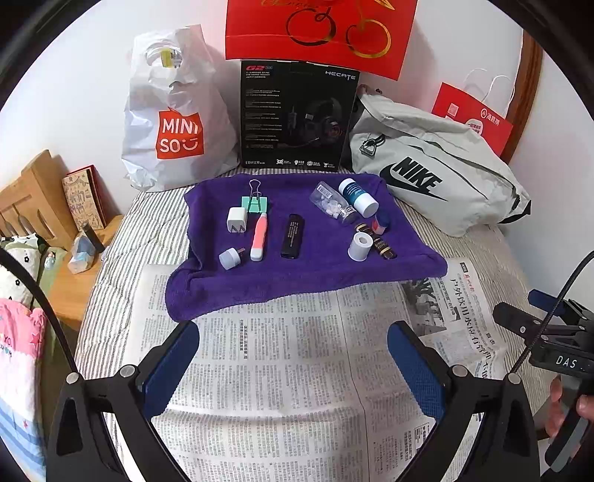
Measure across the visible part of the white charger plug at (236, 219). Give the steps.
Physical span ≈ 3.8 cm
Edge pixels: (236, 232), (237, 206)
Span in pixels = √((237 - 236)² + (232 - 206)²) = 26 px
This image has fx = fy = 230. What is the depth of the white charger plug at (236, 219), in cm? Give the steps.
Distance = focal length · physical span / span in pixels = 230 · 3.8 / 26 = 33.6 cm
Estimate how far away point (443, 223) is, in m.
0.369
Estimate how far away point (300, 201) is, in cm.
38.3
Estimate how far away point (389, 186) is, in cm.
40.7
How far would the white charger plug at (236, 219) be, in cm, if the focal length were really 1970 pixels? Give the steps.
Distance = focal length · physical span / span in pixels = 1970 · 3.8 / 26 = 287.9 cm
